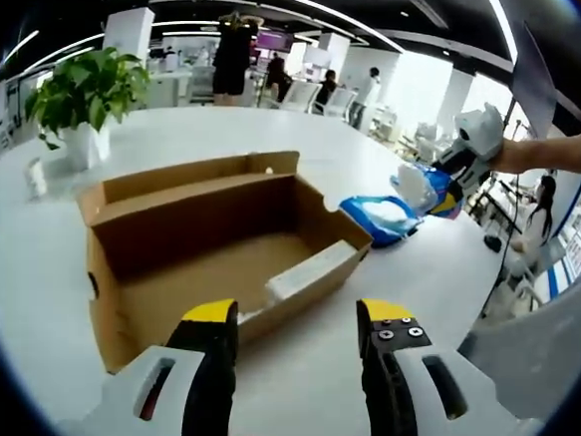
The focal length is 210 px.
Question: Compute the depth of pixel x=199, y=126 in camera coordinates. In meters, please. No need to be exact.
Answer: 0.64 meters.

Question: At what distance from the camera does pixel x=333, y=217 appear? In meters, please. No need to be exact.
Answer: 0.27 meters.

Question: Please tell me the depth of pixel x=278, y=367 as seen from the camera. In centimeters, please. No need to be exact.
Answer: 18 centimeters.

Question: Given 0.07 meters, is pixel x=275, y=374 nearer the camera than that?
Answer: No.

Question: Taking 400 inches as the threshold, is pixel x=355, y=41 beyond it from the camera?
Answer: No.

